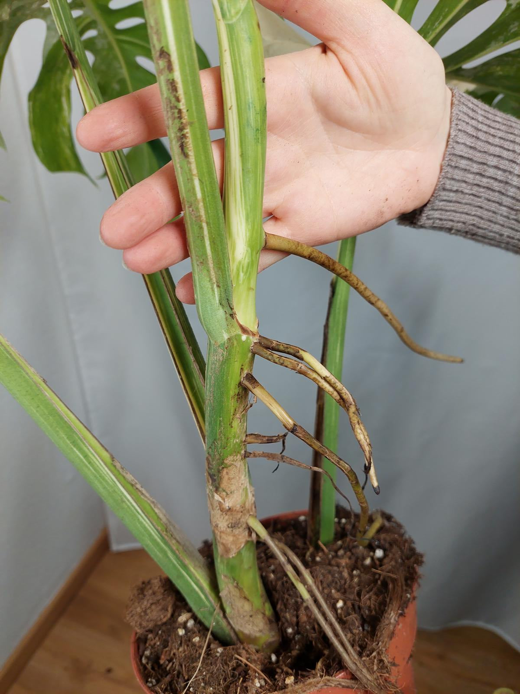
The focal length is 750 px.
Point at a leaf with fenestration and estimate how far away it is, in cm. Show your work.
Pixel: (53, 114)
Endpoints: (53, 44), (56, 171)
Size in pixels = sqrt((56 - 53)^2 + (171 - 44)^2) = 127 px
True size ≈ 7.6 cm
Depth = focal length * true size / size in pixels = 750 * 7.6 / 127 = 44.9 cm
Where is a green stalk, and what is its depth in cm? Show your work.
Pixel: (329, 405)
Endpoints: (314, 543), (345, 239)
Size in pixels = sqrt((345 - 314)^2 + (543 - 239)^2) = 306 px
True size ≈ 16.4 cm
Depth = focal length * true size / size in pixels = 750 * 16.4 / 306 = 40.2 cm
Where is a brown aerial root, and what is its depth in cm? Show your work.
Pixel: (356, 287)
Endpoints: (266, 233), (460, 362)
Size in pixels = sqrt((460 - 266)^2 + (362 - 233)^2) = 233 px
True size ≈ 10.4 cm
Depth = focal length * true size / size in pixels = 750 * 10.4 / 233 = 33.5 cm
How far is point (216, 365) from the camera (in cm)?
31.4
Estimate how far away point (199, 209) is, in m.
0.28
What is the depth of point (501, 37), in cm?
39.6
